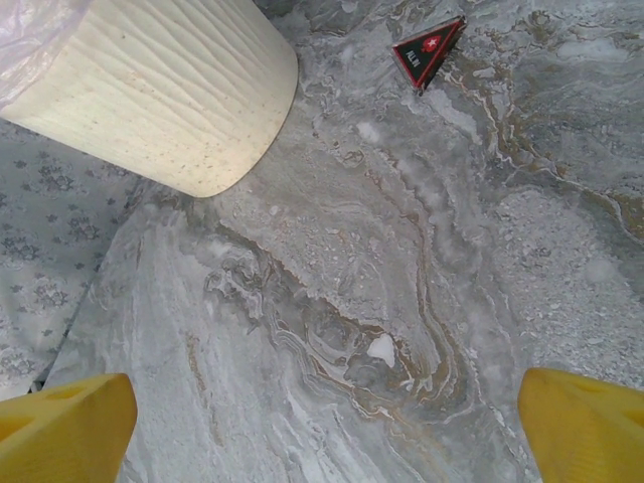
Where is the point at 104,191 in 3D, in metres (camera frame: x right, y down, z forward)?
(-0.360, -0.083, 0.641)

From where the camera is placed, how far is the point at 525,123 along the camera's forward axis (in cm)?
24.2

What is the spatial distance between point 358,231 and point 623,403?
232 mm

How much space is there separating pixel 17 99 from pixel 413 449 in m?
0.361

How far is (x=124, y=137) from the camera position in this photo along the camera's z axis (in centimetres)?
34.9

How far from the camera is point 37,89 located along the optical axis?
11.20 inches

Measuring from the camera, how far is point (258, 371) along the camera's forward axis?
12.39 inches

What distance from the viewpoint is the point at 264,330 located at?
0.326 metres

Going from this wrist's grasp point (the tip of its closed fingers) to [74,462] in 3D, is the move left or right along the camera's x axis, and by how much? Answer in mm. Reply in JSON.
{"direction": "left", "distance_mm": 48}

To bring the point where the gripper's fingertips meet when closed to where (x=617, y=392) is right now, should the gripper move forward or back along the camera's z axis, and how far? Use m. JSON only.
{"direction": "back", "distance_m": 0.018}

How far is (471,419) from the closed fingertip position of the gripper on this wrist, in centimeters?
14.7

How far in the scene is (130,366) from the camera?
44.4cm

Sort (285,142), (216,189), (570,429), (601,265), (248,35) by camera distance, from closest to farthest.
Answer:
1. (570,429)
2. (601,265)
3. (248,35)
4. (285,142)
5. (216,189)

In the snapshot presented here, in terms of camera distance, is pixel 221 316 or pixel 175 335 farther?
pixel 175 335

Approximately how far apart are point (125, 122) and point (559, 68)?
33.0 cm

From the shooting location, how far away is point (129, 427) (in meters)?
0.093

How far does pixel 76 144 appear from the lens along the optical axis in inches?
14.22

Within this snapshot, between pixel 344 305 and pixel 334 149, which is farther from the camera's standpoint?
pixel 334 149

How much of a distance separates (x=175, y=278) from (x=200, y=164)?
138 millimetres

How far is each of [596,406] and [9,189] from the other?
70.1 cm

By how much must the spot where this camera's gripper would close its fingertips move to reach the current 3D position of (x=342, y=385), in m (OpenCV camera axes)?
(0.012, 0.060, 0.167)

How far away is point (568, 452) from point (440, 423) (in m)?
0.151

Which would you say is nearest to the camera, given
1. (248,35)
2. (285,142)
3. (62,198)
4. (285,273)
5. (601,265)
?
(601,265)

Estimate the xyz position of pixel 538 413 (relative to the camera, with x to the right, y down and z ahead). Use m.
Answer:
(0.047, 0.038, 0.086)

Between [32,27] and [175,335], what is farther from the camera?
[175,335]

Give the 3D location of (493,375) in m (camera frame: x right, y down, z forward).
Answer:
(0.089, 0.070, 0.205)

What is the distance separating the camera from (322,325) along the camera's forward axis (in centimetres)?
28.9
